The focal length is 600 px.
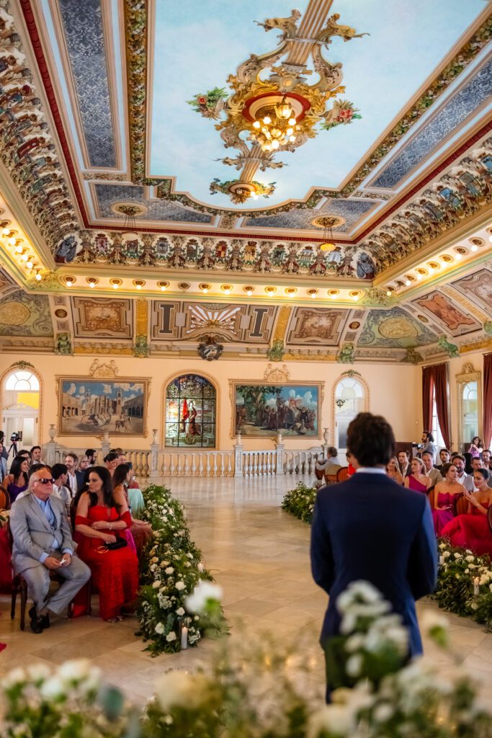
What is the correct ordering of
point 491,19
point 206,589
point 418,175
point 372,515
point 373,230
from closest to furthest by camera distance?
point 206,589
point 372,515
point 491,19
point 418,175
point 373,230

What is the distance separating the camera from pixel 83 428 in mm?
21547

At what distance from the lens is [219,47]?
8.86 meters

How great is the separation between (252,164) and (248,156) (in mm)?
387

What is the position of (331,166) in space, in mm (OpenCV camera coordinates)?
(1814, -4276, 12602)

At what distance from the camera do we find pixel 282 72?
9.36 meters

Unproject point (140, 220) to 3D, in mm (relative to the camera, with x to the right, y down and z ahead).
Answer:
(-2870, -4032, 16141)

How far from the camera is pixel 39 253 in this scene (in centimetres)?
1579

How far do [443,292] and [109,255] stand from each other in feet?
33.5

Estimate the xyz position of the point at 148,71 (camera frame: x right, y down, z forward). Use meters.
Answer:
(-1.52, -4.62, 9.25)

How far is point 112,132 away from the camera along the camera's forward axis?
11.0 meters

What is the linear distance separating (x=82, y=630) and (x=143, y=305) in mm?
15611

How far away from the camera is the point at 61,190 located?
1376 cm

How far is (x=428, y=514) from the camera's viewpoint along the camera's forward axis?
2.54 m

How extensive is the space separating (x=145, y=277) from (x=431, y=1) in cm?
1202

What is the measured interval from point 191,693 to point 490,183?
42.8 feet

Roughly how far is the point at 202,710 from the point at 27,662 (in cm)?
431

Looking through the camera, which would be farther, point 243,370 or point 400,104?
point 243,370

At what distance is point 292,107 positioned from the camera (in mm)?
10250

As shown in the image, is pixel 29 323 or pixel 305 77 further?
pixel 29 323

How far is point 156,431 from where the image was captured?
840 inches

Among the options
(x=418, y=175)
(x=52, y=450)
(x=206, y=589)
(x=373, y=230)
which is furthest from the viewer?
(x=52, y=450)

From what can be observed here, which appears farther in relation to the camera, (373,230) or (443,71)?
(373,230)
